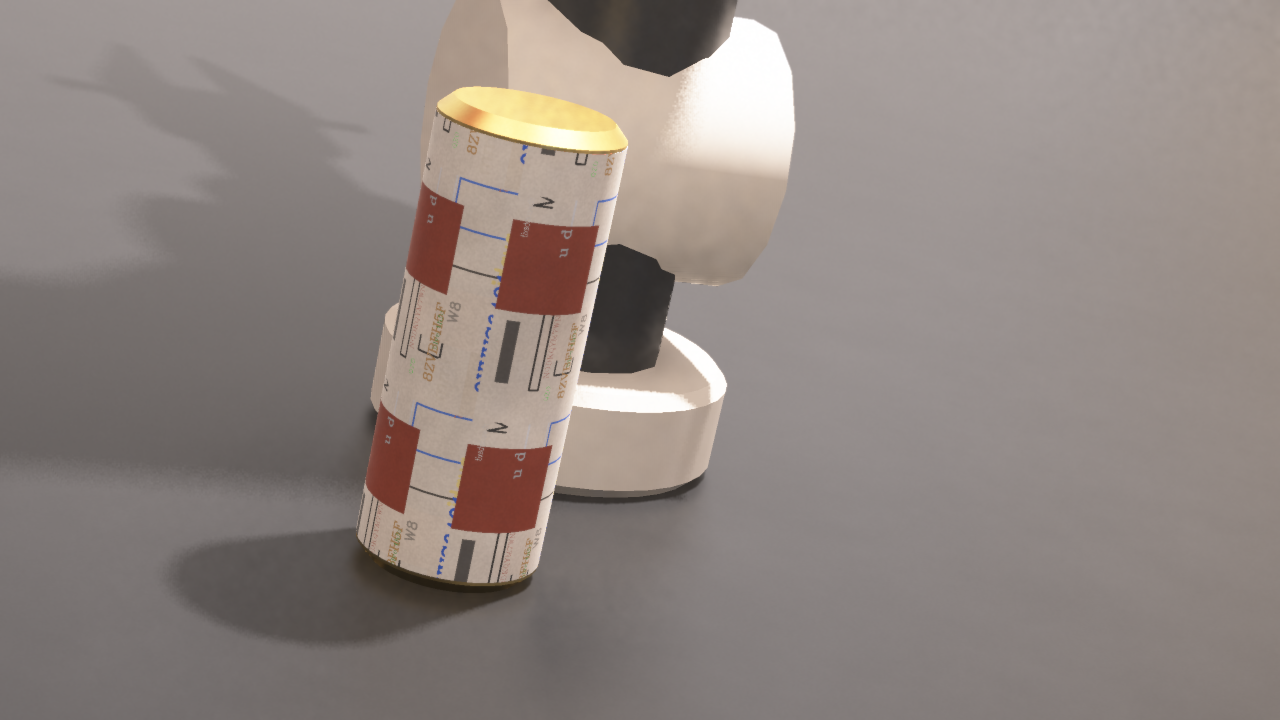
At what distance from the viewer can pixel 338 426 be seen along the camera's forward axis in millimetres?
765

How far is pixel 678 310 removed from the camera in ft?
3.266

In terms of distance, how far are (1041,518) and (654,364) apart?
0.155 meters

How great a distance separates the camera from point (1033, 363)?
1038mm

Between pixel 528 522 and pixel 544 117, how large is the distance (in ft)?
0.372

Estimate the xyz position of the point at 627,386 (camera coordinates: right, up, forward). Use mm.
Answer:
(-4, -9, 753)

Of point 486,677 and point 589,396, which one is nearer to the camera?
point 486,677

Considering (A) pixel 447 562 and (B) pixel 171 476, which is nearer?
(A) pixel 447 562

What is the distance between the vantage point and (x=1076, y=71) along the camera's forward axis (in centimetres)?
205.9

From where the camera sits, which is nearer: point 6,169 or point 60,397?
point 60,397

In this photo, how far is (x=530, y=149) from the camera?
0.614 m

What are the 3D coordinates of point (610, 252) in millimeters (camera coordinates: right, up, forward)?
(-9, 34, 748)

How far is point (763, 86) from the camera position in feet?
2.453

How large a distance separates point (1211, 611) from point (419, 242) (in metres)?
0.305

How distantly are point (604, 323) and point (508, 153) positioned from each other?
0.488ft

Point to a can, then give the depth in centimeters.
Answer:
[489, 337], 62.8 centimeters

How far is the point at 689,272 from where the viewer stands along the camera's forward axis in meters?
0.767

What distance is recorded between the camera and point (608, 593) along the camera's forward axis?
0.677 meters
